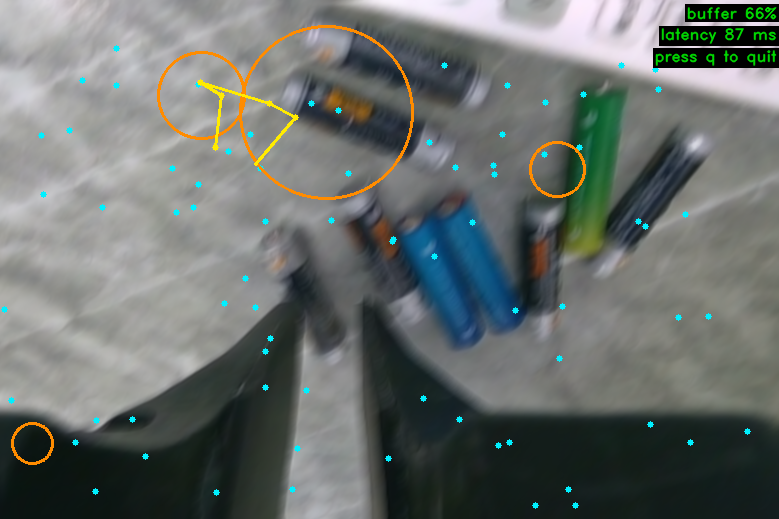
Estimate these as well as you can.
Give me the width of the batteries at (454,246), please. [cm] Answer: 1.0 cm
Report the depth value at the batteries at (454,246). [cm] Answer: 15.1 cm
